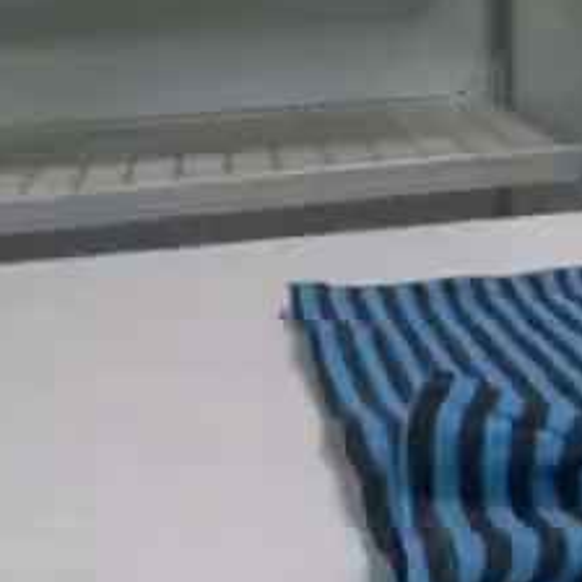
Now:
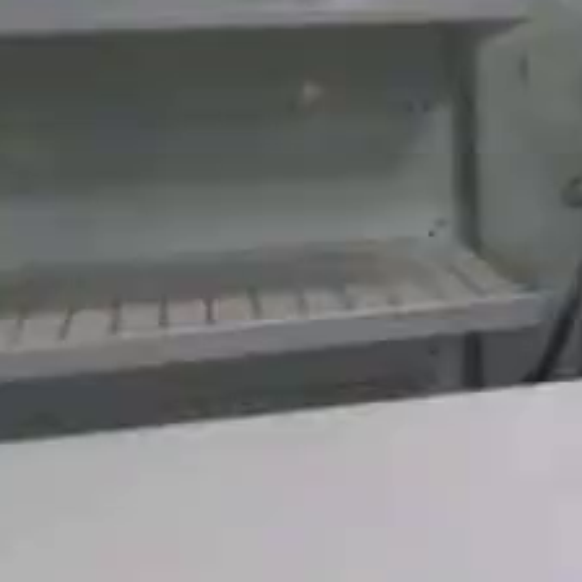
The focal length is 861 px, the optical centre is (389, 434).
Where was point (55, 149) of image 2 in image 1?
out of view
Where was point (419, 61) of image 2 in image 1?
out of view
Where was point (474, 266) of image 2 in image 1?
[507, 122]
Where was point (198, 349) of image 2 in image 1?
[216, 201]
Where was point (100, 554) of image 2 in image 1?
[112, 358]
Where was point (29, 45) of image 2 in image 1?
out of view
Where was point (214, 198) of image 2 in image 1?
[231, 50]
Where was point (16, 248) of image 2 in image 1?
[25, 102]
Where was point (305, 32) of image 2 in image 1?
out of view
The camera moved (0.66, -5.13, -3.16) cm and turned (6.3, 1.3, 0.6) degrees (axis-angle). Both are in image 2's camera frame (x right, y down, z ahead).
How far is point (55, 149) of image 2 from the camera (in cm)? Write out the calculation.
Match in image 1: out of view, so can't triangulate
Depth ≈ 123.1 cm
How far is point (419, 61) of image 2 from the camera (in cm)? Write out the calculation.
Match in image 1: out of view, so can't triangulate
Depth ≈ 130.0 cm
